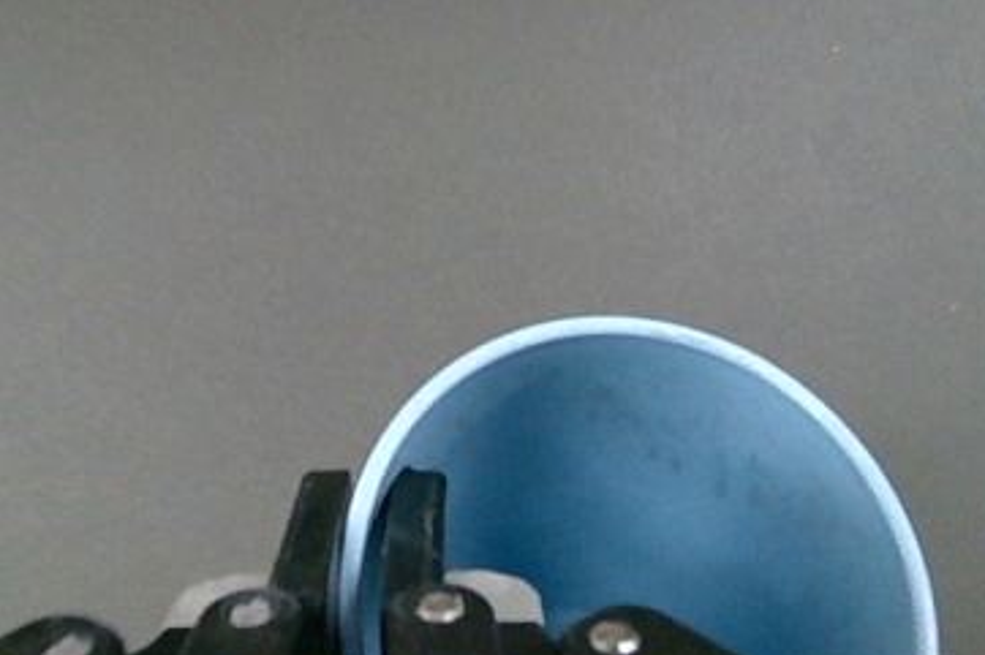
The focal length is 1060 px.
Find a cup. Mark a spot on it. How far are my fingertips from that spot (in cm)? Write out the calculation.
Where the fingertips would meet: at (374, 581), depth ≈ 16.4 cm
Cup: at (635, 463), depth ≈ 18.3 cm
Forward = object depth − fingertip depth = 18.3 − 16.4 = 1.9 cm
Right of the fingertips ≈ 4.4 cm
Down from the fingertips ≈ -1.4 cm
Total distance = √(forward² + right² + down²) = √(1.9² + 4.4² + (-1.4)²) = 5.0 cm
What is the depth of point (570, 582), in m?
0.206
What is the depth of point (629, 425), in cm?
17.8
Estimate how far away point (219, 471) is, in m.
0.285
